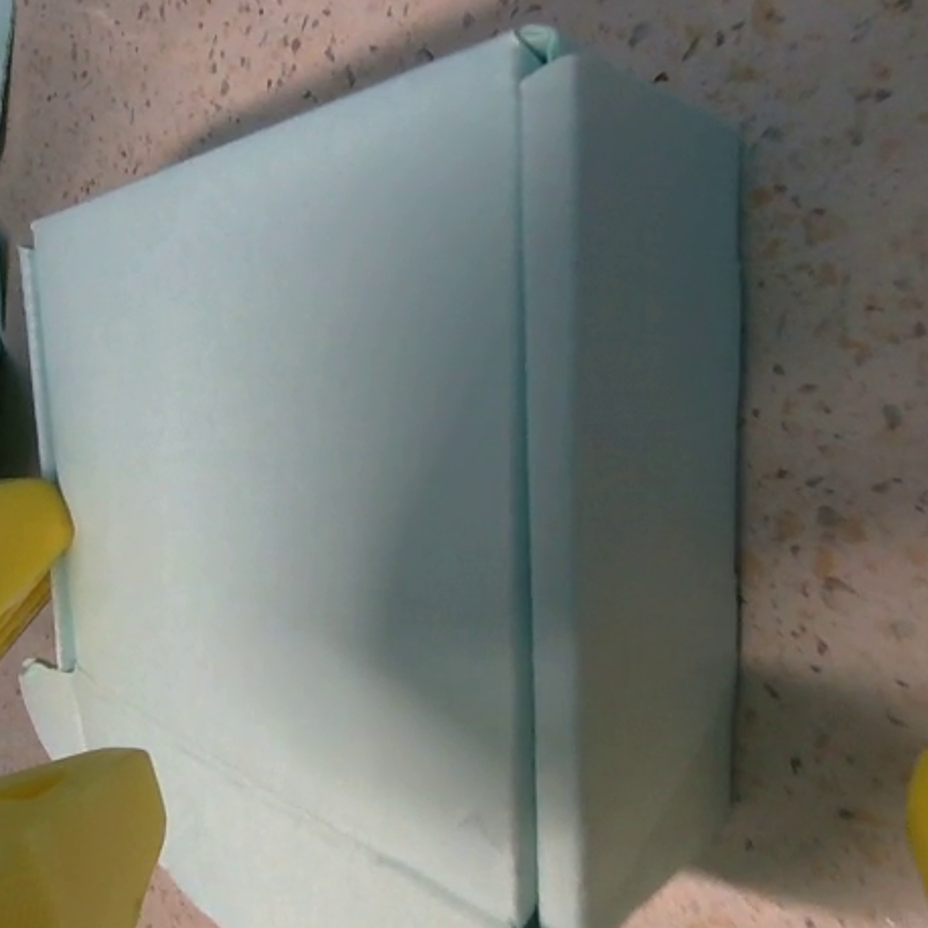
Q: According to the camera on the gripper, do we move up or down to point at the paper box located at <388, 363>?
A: Up
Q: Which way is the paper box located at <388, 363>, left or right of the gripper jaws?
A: Left
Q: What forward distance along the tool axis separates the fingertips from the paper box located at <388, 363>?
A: 0.027 metres
